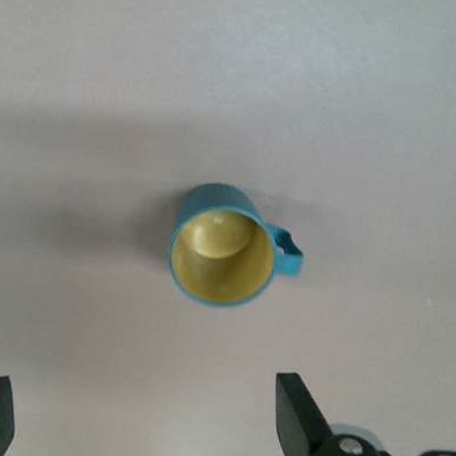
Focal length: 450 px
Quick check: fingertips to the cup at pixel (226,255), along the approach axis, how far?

That'd be 0.249 m.

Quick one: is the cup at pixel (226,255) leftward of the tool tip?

no

